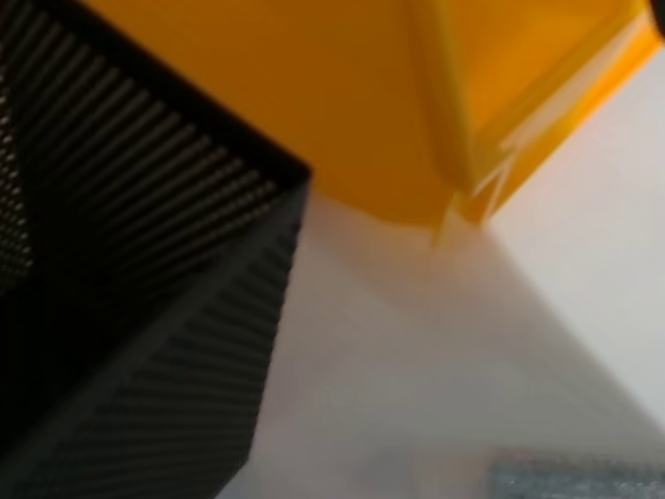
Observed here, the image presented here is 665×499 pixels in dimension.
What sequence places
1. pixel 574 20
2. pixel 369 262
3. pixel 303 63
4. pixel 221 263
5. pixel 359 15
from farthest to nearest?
pixel 574 20 > pixel 369 262 > pixel 303 63 > pixel 359 15 > pixel 221 263

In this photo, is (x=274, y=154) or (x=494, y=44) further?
(x=494, y=44)

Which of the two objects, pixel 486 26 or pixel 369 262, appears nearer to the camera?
pixel 369 262

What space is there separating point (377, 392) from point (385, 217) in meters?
0.045

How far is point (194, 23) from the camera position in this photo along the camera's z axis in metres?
0.260

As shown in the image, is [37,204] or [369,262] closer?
[37,204]

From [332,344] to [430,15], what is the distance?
9.8 cm

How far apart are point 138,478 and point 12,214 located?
81 millimetres

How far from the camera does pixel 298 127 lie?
10.06 inches

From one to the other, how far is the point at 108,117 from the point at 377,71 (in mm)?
65

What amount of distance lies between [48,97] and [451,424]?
0.125 m

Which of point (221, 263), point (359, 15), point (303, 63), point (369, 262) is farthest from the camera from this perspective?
point (369, 262)

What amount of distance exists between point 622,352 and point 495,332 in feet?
0.116

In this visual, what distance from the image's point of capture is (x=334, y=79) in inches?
8.97

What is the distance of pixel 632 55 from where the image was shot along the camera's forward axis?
0.897ft

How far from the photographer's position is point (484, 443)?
9.50 inches

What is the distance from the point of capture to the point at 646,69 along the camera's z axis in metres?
0.325

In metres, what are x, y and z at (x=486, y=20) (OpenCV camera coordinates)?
(0.049, -0.073, 0.309)

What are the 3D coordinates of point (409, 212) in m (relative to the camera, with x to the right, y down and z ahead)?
(0.019, -0.009, 0.239)

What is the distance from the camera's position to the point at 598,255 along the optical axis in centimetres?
27.9

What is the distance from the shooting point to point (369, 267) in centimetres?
26.7

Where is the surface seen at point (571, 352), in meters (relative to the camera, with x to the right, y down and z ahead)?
(0.064, 0.028, 0.260)

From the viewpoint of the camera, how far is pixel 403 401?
0.245 m
